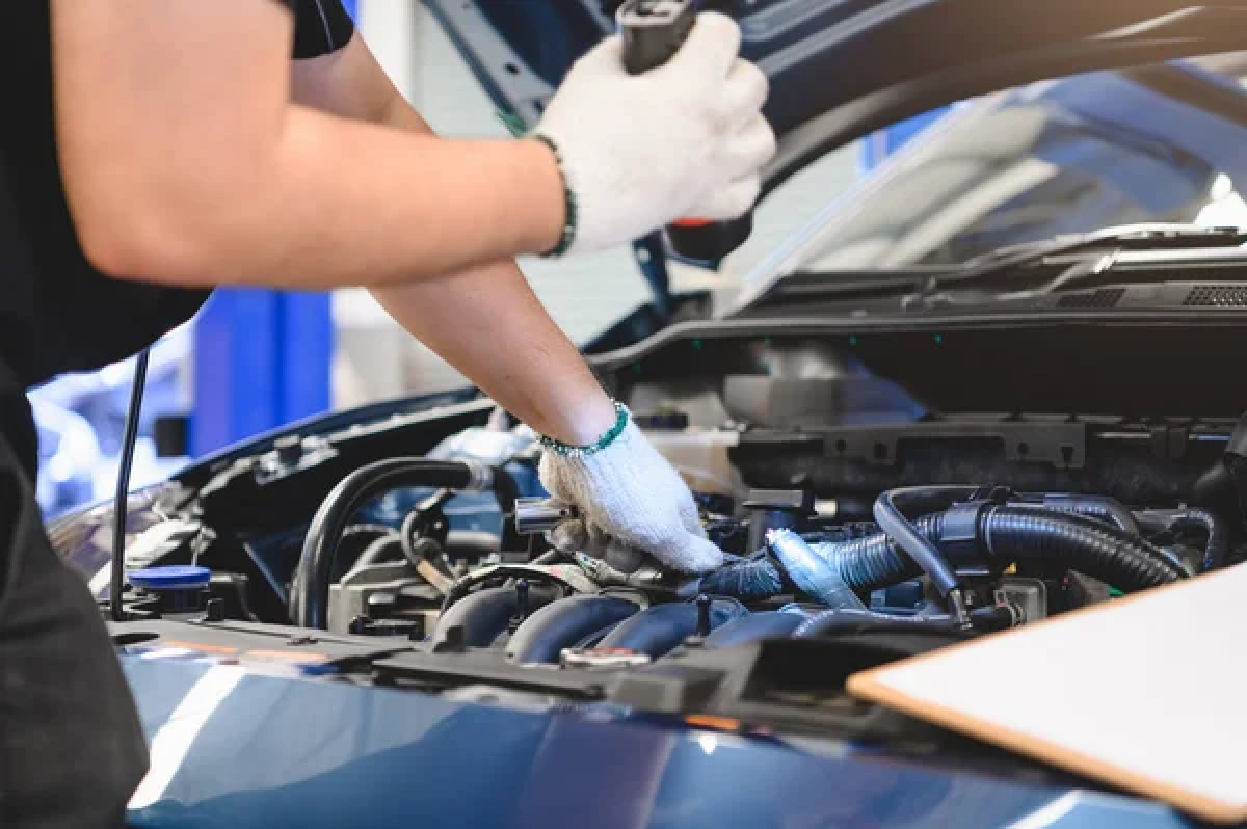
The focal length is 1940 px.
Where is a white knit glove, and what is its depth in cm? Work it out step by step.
Position in the image: (659, 136)
Edge pixels: (568, 190), (763, 75)
Size in the image = sqrt((763 - 568)^2 + (190 - 75)^2) = 226 px
Real size: about 12.5 cm
Depth = focal length * real size / size in the image = 1940 * 12.5 / 226 = 107.3 cm
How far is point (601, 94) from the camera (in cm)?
107.1
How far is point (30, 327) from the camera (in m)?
1.084
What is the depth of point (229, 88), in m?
0.967
